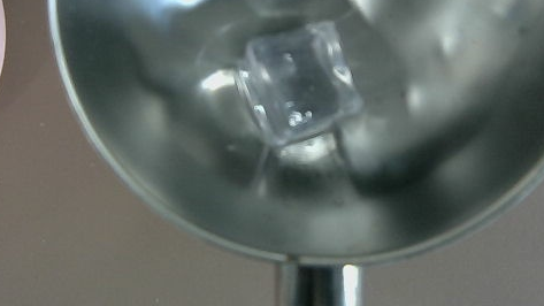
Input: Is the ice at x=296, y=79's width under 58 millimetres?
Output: yes
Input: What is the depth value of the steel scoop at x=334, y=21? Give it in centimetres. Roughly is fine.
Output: 14 centimetres
